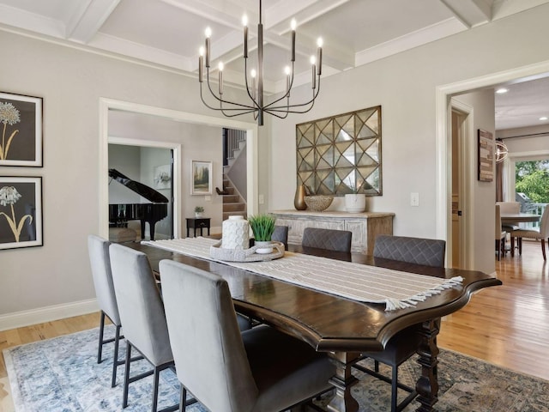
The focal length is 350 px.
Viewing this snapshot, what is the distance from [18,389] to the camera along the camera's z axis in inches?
82.7

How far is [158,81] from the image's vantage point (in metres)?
3.90

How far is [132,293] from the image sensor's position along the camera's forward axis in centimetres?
169

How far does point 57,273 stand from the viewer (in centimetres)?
331

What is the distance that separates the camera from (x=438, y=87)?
10.6 ft

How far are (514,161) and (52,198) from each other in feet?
31.9

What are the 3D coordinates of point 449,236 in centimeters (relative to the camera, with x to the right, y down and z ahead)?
(163, 28, 327)

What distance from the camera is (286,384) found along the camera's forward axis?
1288mm

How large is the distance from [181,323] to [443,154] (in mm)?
2834

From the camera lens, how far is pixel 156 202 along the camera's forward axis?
6789 millimetres

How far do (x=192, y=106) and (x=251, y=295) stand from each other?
3.27 metres

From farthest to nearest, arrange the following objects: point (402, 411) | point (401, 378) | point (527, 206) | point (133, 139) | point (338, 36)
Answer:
point (527, 206) > point (133, 139) > point (338, 36) > point (401, 378) > point (402, 411)

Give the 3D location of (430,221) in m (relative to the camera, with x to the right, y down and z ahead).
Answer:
(1.48, 0.15, 3.33)

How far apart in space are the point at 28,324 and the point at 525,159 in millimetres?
10045

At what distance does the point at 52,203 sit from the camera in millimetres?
3264

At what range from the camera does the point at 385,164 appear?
368 cm

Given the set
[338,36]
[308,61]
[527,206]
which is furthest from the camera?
[527,206]

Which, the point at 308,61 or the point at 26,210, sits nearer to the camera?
the point at 26,210

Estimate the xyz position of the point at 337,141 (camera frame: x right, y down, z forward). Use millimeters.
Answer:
(739, -759, 4117)

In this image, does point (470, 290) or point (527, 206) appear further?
point (527, 206)

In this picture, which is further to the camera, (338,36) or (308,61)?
(308,61)

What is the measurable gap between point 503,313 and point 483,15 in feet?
8.80

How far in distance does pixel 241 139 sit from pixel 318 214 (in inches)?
216
